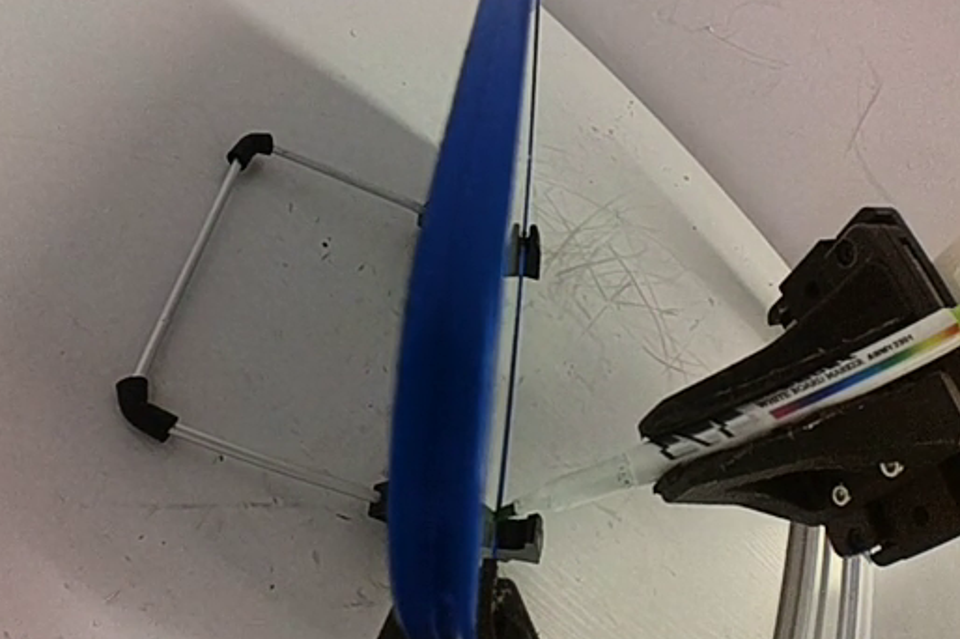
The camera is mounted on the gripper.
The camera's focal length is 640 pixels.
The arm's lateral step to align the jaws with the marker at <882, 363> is 4 in to the right.
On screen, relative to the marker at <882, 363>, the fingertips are lower.
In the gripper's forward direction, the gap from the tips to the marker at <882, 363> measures 2 in.
